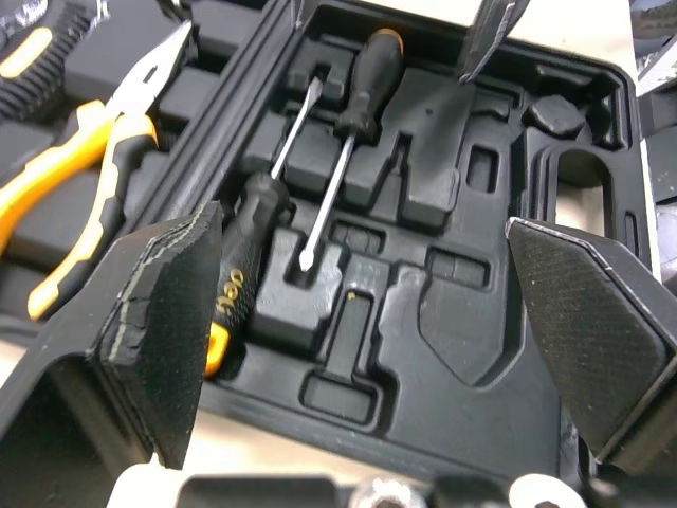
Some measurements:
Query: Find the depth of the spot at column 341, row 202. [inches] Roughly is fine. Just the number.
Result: 8
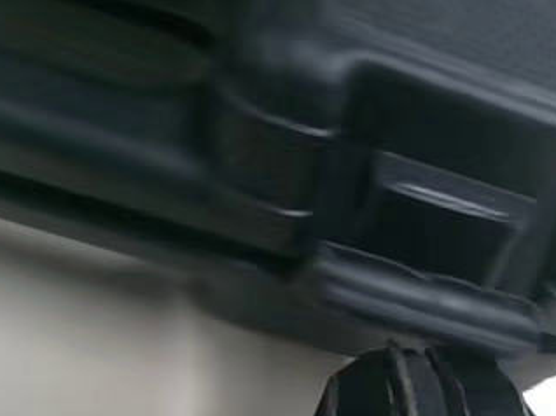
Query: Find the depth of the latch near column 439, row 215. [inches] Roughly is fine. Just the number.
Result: 3
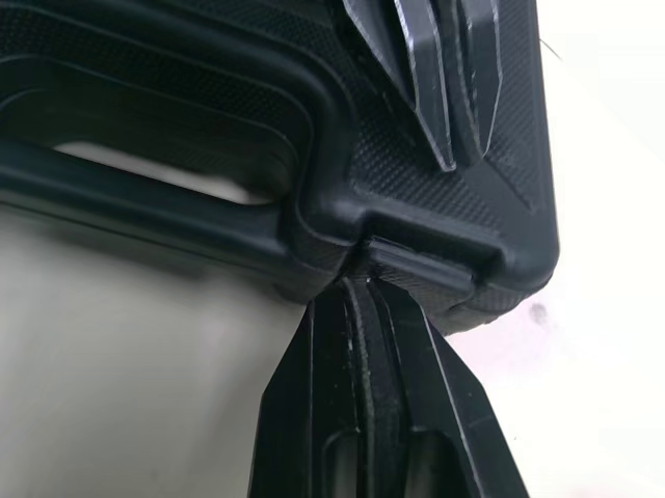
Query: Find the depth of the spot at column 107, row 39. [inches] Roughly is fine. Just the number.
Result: 4
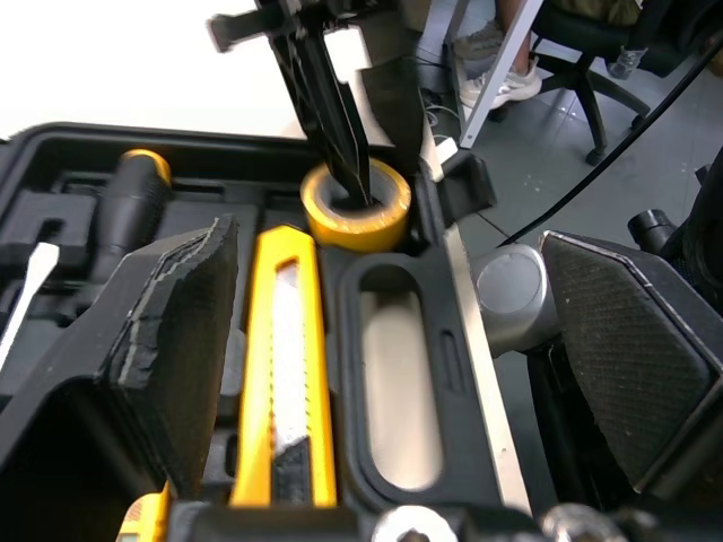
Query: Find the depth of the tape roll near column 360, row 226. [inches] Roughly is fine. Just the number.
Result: 8
